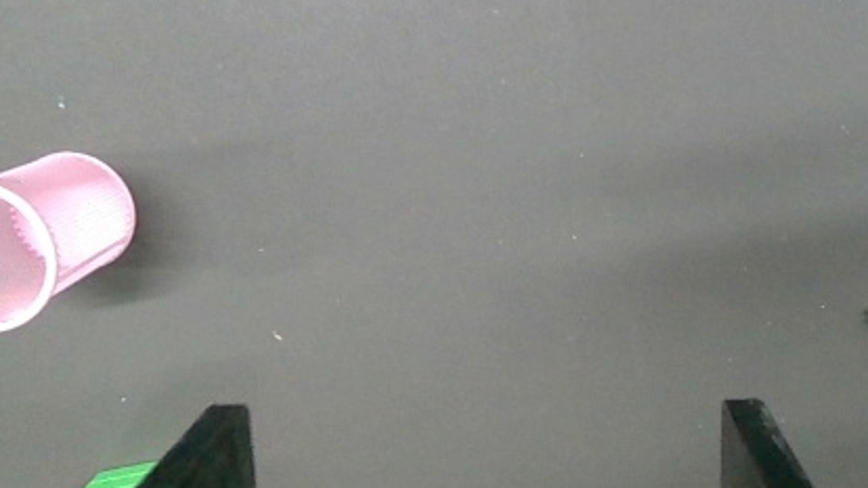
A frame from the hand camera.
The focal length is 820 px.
Q: Gripper needs to go left or right to reach the pink cup?
A: right B: left
A: B
Q: Compute the depth of the pink cup in camera coordinates.
A: 48 centimeters B: 92 centimeters
A: A
